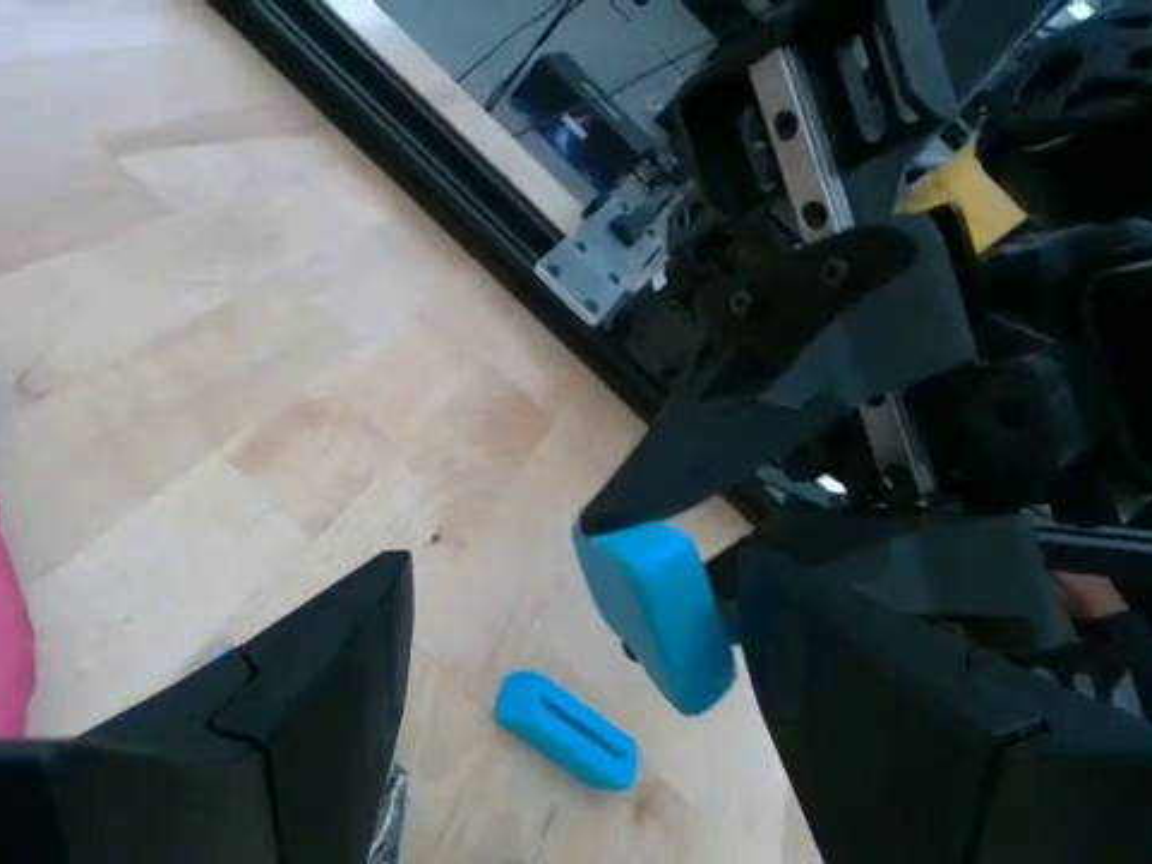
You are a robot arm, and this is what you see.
(1) How long is the light-blue eraser at (543, 711), as best you can tell?
A: 6.0 centimeters
B: 12.4 centimeters
C: 2.9 centimeters
Solution: A: 6.0 centimeters
(2) Tell me how wide the light-blue eraser at (543, 711) is.
Solution: 2.3 centimeters.
(3) Say the depth of the light-blue eraser at (543, 711).
A: 113.6 centimeters
B: 229.2 centimeters
C: 27.9 centimeters
D: 56.3 centimeters
Solution: C: 27.9 centimeters
